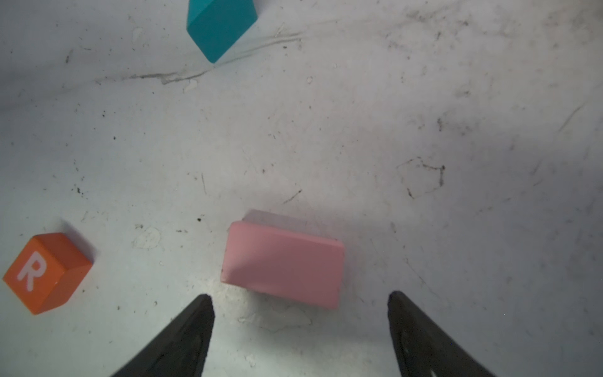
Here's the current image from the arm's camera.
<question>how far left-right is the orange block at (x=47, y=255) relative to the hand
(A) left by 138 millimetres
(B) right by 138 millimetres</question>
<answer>(A) left by 138 millimetres</answer>
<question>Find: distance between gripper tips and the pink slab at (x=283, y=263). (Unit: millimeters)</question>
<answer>18 millimetres.</answer>
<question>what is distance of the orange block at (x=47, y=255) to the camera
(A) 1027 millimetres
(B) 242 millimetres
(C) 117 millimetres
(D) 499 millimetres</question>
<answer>(C) 117 millimetres</answer>
